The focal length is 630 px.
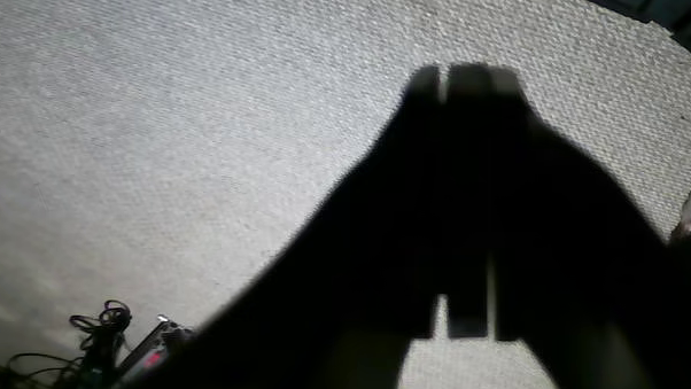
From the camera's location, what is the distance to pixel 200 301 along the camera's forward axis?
1.237 metres

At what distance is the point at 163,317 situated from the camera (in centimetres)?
132.5

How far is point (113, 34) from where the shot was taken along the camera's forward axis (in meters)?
0.801

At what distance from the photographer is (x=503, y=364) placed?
1128 millimetres

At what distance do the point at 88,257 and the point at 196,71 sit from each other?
1.833ft

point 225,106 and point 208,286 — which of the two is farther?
point 208,286

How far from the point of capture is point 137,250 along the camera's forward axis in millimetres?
1163

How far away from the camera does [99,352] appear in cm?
145.9

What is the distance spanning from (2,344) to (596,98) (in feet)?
4.915

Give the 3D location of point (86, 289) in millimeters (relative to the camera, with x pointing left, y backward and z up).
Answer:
(468, -1324, -174)

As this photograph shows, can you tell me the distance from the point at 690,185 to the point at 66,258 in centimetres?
105.7

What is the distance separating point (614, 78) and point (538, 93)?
0.278ft

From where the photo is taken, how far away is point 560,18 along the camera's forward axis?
59.3cm

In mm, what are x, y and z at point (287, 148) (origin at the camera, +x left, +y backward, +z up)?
(70, -860, 62)

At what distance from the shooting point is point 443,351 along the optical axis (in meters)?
1.153

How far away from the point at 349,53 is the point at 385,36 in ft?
0.166

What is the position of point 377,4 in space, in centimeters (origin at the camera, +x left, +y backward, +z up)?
(-3.4, -65.1, 19.8)

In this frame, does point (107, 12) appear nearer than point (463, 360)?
Yes

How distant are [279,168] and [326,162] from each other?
73 millimetres

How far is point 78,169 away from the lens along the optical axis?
103.3 centimetres

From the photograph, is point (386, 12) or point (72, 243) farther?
point (72, 243)
